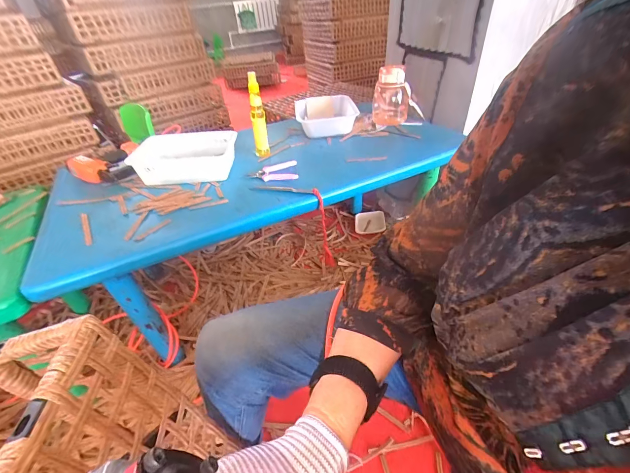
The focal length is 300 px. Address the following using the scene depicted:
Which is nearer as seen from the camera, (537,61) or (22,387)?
(537,61)

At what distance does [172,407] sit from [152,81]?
2063mm

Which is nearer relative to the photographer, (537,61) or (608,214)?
(608,214)

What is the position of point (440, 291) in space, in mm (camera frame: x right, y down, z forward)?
(105, 46, 251)

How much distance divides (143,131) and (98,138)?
446 millimetres

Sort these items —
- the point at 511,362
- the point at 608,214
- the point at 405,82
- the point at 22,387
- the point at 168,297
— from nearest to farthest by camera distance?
the point at 608,214, the point at 511,362, the point at 22,387, the point at 405,82, the point at 168,297

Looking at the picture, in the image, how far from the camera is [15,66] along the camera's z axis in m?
1.424

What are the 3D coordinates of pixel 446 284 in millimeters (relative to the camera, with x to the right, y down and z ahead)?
(105, 38, 243)

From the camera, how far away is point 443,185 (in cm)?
26.6

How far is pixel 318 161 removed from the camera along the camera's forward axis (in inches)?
38.25

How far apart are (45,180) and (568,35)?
2246 mm

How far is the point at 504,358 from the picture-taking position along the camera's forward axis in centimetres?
21.6

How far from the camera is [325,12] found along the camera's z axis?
1.951m

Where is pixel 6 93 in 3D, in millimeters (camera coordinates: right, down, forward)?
(-1488, -688, 1460)

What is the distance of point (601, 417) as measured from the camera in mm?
170

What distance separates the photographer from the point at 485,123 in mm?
206

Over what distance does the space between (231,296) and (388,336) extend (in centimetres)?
94.0

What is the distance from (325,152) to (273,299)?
556 millimetres

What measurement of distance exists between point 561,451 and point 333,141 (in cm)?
94.2

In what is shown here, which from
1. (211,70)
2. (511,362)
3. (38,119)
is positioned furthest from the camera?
(211,70)

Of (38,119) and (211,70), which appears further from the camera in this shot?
(211,70)

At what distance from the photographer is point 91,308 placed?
1.126 metres

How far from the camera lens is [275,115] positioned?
5.203 feet
